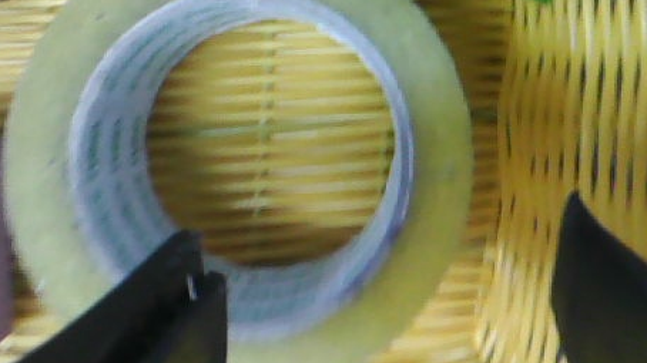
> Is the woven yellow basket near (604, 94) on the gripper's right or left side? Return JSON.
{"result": "right"}
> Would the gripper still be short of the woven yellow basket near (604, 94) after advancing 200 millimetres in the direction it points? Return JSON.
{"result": false}
